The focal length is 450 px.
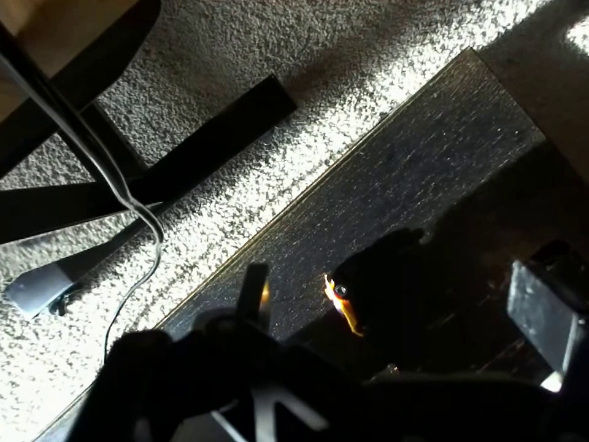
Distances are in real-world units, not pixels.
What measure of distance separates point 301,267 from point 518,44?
2.318 ft

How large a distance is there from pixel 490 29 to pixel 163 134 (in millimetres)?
670

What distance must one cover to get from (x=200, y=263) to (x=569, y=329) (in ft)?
2.859

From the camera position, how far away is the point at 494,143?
44.9 cm

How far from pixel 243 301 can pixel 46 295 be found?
808 mm

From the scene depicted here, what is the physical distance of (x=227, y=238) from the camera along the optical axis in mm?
938

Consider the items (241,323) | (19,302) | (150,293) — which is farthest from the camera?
(150,293)

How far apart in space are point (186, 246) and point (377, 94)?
1.627ft

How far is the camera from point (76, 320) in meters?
0.974

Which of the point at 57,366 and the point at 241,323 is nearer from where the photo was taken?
the point at 241,323

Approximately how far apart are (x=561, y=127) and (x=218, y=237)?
72.7cm

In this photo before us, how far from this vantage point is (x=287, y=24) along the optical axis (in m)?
0.832

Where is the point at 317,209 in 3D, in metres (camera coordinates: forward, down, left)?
(0.467, -0.012, -0.024)

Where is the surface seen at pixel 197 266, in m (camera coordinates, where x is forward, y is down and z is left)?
(0.950, 0.095, 0.202)

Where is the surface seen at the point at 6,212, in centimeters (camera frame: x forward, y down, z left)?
(40.7, -0.7, 25.4)

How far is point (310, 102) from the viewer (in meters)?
0.887

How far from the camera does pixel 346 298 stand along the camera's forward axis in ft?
1.568

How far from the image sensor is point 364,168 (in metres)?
0.460

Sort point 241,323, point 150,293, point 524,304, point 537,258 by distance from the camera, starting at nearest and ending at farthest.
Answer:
point 241,323 < point 524,304 < point 537,258 < point 150,293

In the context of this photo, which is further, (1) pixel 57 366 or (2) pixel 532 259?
(1) pixel 57 366

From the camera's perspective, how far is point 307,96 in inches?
34.52

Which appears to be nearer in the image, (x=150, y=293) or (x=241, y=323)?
(x=241, y=323)

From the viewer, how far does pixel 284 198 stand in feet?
3.021
